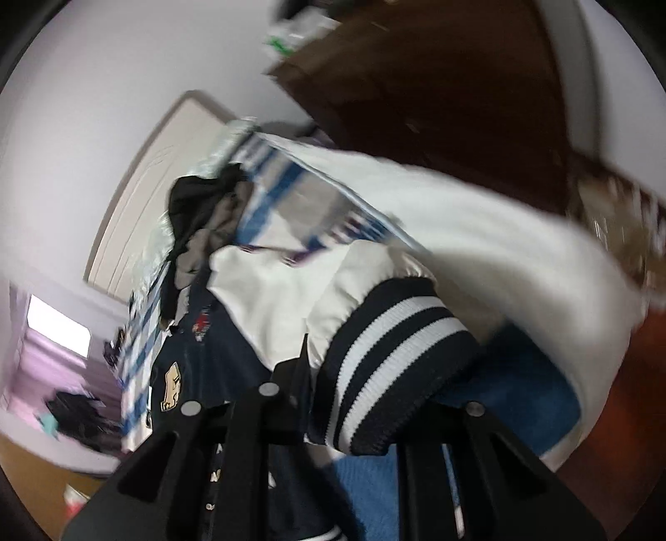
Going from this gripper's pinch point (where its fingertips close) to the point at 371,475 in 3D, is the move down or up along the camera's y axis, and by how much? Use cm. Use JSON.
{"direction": "down", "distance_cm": 14.5}

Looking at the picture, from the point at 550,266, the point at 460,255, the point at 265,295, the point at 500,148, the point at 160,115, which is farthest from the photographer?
the point at 160,115

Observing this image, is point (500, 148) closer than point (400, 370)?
No

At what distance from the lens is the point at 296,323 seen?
26.0 centimetres

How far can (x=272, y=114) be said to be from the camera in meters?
1.64

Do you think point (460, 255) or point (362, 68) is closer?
point (460, 255)

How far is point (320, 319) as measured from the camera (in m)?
0.10

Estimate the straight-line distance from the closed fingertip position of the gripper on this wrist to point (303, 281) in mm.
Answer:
161

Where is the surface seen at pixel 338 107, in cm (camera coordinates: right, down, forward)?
(1.4, -69.1, 86.6)

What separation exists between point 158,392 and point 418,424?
29.29 inches

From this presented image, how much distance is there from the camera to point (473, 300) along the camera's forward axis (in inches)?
8.06

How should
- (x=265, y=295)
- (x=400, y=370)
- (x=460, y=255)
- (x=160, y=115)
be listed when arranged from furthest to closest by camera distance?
(x=160, y=115), (x=265, y=295), (x=460, y=255), (x=400, y=370)

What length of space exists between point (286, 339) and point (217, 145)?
1545 mm

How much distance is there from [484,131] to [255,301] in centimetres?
56.2

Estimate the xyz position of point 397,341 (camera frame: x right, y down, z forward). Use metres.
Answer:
(0.019, 0.019, 0.075)

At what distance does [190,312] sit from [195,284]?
7.2 cm

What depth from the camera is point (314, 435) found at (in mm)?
85

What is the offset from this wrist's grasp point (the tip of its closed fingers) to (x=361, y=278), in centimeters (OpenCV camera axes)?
(0.9, -3.7, -2.9)

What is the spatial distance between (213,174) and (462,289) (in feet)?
4.79

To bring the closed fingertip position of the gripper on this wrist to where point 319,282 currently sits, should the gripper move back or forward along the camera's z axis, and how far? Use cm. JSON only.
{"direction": "forward", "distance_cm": 13.0}

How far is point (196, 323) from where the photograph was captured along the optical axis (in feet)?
1.68

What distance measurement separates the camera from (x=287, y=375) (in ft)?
0.29

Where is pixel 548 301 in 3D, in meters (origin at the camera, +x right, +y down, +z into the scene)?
(0.176, 0.019, 0.155)

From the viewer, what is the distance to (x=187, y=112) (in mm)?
1283

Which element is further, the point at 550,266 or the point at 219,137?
the point at 219,137

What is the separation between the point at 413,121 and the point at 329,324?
72.1cm

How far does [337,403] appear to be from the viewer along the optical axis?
0.257 ft
